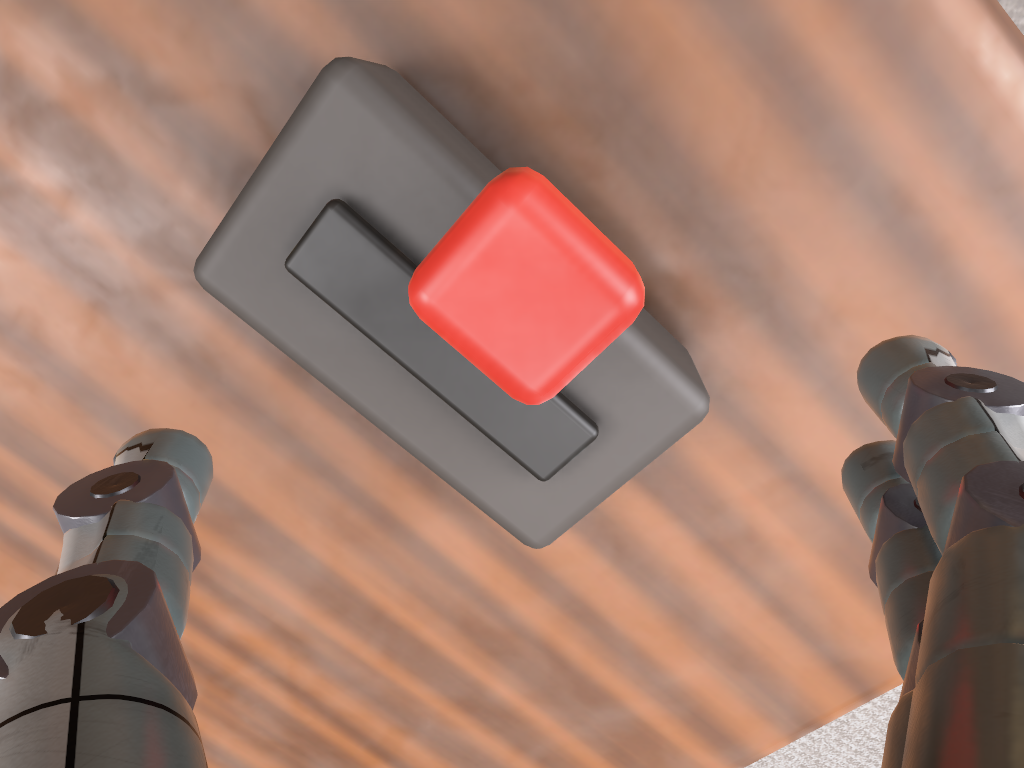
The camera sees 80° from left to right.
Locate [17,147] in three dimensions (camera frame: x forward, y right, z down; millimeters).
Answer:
(238, -192, -92)

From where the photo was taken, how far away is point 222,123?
0.23 metres

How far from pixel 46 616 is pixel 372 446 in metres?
0.20

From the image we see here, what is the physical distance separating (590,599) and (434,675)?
102 mm

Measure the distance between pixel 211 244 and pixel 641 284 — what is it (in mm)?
139

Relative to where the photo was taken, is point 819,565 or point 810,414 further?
point 819,565

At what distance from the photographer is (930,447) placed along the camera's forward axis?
86 mm

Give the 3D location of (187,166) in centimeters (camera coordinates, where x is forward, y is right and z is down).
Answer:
(23.5, -12.4, -8.3)

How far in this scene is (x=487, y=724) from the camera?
1.133 ft

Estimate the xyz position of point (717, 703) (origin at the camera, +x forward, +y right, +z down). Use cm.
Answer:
(32.2, 10.8, 16.8)

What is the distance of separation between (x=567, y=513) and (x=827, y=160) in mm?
153

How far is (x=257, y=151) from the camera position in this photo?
0.754 ft

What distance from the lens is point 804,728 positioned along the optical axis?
325mm

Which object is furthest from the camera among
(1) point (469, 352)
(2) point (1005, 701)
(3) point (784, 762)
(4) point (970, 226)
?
(3) point (784, 762)

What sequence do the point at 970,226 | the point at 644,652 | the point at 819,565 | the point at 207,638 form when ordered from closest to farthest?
the point at 970,226, the point at 819,565, the point at 644,652, the point at 207,638

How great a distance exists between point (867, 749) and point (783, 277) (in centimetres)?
157.3

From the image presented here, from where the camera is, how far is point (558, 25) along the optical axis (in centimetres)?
20.4

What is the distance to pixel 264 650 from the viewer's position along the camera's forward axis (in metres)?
0.34

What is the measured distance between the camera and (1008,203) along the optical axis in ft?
0.70

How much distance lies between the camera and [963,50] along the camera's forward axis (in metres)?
0.20

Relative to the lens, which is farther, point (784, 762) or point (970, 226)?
point (784, 762)

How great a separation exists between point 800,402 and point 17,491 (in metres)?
0.38

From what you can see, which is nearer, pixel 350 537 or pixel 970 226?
pixel 970 226
